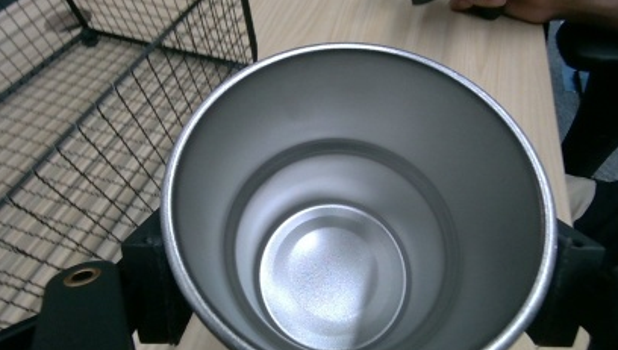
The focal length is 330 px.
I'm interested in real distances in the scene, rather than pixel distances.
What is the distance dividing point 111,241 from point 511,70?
0.381 m

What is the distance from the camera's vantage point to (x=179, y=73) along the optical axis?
321mm

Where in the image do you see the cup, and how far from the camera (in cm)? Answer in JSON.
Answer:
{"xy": [353, 214], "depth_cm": 10.5}

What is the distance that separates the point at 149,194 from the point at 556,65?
1544 mm

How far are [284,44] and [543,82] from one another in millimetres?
260

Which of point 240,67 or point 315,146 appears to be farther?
point 240,67

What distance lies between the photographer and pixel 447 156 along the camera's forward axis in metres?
0.084

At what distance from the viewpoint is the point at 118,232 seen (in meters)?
0.228

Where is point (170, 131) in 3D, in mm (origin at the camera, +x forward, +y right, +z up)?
(280, -117, 37)

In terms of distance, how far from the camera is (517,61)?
33.0cm

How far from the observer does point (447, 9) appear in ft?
1.257

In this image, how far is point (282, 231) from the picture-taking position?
0.105 meters

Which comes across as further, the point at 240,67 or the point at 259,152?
the point at 240,67

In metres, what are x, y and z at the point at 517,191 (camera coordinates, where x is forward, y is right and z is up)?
(0.068, 0.044, -0.003)

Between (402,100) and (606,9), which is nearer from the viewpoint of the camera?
(402,100)

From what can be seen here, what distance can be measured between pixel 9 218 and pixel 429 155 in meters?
0.288

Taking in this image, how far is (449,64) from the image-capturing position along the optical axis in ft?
1.077

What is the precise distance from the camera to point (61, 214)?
0.773 feet
